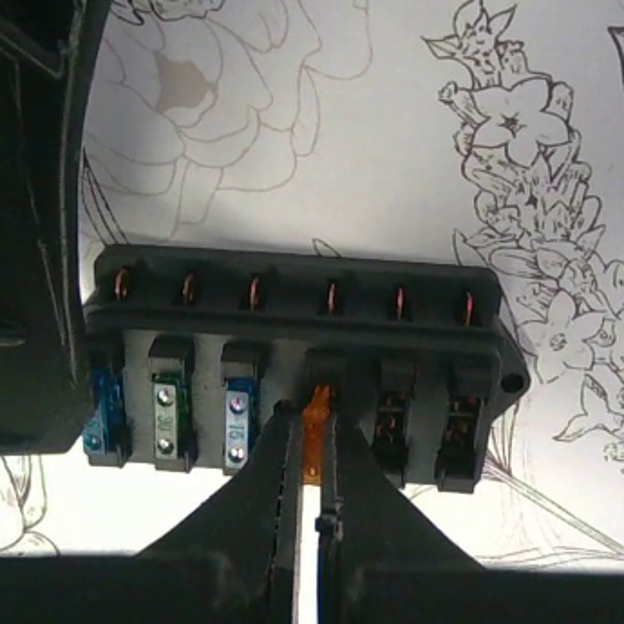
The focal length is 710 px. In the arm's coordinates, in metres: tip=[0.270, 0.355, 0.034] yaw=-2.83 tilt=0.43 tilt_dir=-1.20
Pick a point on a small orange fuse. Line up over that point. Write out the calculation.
Small orange fuse: pixel (317, 413)
Going straight down, the gripper lands at: (302, 357)
Offset right in the picture ≈ 0.006 m
Offset up in the picture ≈ 0.008 m (measured parallel to the ground, though from here the point appears below the landing spot)
Picture right, in the arm's axes = (cos(yaw), sin(yaw)) = (cos(-2.83), sin(-2.83)) = (-0.952, -0.307)
Picture up, in the arm's axes = (-sin(yaw), cos(yaw)) = (0.307, -0.952)
Move = offset right · picture right + offset up · picture up = 0.006 · (-0.952, -0.307) + 0.008 · (0.307, -0.952) = (-0.003, -0.009) m
New position = tip + move = (0.270, 0.355) + (-0.003, -0.009) = (0.267, 0.346) m
Distance to move = √((-0.003)² + (-0.009)²) = 0.009 m
Lined up to begin with (within 0.02 m)? 0.009 < 0.02, so yes
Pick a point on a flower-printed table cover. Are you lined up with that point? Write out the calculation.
Flower-printed table cover: pixel (623, 105)
Going straight down, the gripper lands at: (302, 357)
Offset right in the picture ≈ 0.069 m
Offset up in the picture ≈ 0.061 m
Picture right, in the arm's axes = (cos(yaw), sin(yaw)) = (cos(-2.83), sin(-2.83)) = (-0.952, -0.307)
Picture up, in the arm's axes = (-sin(yaw), cos(yaw)) = (0.307, -0.952)
Move = offset right · picture right + offset up · picture up = 0.069 · (-0.952, -0.307) + 0.061 · (0.307, -0.952) = (-0.047, -0.079) m
New position = tip + move = (0.270, 0.355) + (-0.047, -0.079) = (0.223, 0.276) m
Distance to move = √((-0.047)² + (-0.079)²) = 0.092 m
Lined up (within 0.02 m)? 0.092 ≥ 0.02, so no
